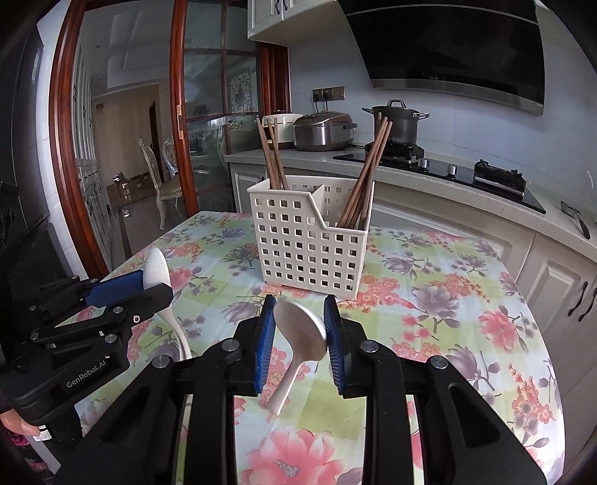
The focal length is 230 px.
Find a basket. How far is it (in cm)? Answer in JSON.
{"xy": [303, 250], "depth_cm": 29.2}
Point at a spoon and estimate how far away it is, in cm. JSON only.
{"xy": [156, 273], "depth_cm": 14.8}
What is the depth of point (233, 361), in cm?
7.6
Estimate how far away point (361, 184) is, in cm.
29.0
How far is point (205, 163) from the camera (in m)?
1.387
